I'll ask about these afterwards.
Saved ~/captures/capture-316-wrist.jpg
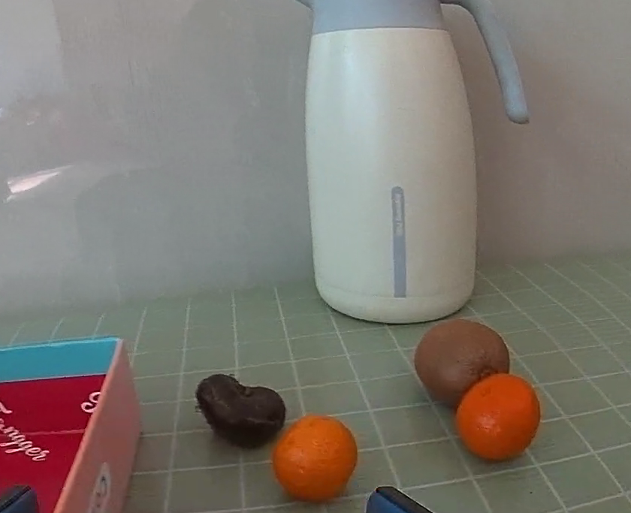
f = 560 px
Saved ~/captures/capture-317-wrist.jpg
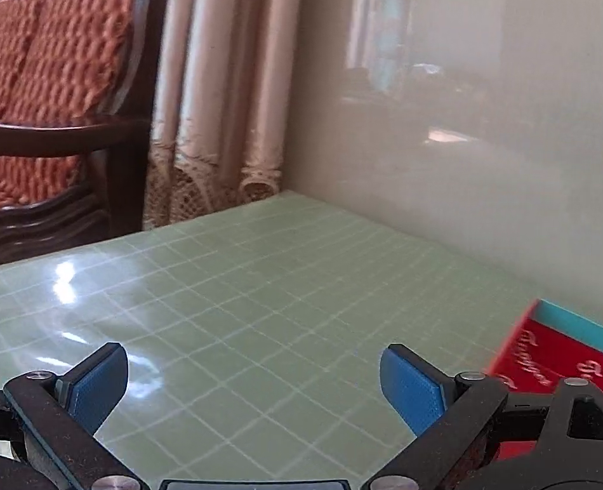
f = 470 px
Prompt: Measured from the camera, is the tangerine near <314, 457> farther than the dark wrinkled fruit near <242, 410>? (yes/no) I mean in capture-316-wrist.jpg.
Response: No.

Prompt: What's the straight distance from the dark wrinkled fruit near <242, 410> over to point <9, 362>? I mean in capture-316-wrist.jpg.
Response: Approximately 13 cm.

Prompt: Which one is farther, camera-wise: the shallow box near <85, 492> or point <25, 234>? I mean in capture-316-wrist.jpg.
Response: Point <25, 234>.

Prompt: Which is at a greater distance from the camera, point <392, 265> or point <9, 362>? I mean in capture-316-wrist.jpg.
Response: Point <392, 265>.

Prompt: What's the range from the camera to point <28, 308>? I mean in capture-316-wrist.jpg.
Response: Approximately 48 cm.

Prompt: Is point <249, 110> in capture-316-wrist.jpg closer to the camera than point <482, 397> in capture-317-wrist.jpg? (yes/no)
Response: No.

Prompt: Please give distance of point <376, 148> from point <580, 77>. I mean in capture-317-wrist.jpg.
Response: Approximately 31 cm.

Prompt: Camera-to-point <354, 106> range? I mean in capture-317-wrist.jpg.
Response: Approximately 67 cm.

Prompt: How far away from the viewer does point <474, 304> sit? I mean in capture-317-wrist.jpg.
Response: Approximately 46 cm.

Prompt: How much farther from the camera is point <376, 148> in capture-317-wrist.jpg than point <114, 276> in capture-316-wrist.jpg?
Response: 18 cm.

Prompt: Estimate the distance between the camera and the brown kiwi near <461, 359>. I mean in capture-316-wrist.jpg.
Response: Approximately 28 cm.

